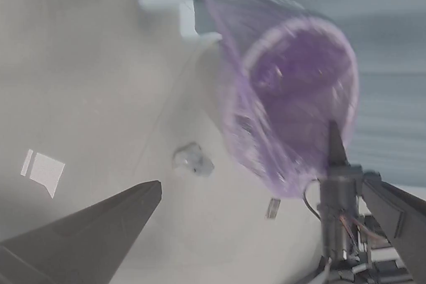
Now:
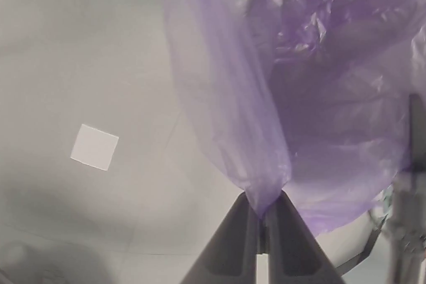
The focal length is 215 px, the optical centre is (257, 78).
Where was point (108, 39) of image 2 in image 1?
[93, 72]
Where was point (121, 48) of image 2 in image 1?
[103, 81]
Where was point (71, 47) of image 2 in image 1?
[61, 77]
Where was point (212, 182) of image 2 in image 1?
[175, 198]
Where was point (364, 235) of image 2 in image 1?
[316, 251]
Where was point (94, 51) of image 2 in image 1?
[80, 82]
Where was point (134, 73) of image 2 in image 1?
[112, 102]
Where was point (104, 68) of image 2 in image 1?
[88, 97]
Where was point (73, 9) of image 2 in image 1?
[64, 44]
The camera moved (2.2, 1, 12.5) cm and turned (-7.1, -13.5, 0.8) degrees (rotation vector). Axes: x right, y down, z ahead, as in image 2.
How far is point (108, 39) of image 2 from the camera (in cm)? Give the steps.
In image 1: (93, 72)
Lens distortion: too large to triangulate
Depth by eye ≈ 36.8 cm
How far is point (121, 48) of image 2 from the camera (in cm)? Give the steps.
In image 1: (103, 81)
Lens distortion: too large to triangulate
Depth by eye ≈ 38.5 cm
